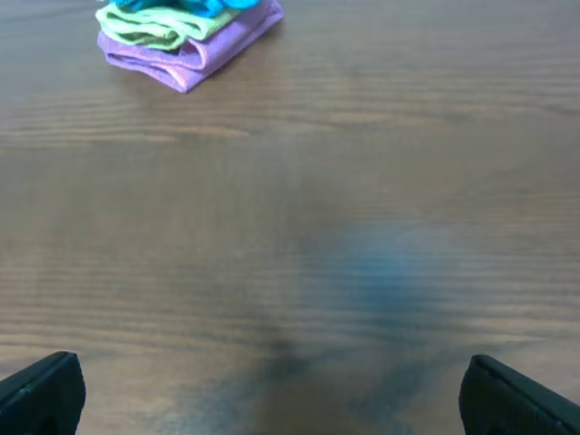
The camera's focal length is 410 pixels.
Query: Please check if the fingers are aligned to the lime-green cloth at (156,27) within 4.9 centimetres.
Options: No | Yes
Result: No
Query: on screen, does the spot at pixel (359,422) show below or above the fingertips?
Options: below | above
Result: below
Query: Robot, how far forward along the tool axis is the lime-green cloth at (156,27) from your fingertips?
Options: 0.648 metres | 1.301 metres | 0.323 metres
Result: 0.323 metres
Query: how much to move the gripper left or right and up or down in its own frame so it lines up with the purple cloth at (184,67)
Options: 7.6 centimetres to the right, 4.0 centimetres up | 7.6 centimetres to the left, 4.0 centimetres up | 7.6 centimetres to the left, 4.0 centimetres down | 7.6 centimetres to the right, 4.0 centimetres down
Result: 7.6 centimetres to the left, 4.0 centimetres up
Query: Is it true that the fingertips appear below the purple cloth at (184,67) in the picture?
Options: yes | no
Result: yes
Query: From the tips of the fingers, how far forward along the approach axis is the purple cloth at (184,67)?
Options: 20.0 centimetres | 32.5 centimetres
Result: 32.5 centimetres
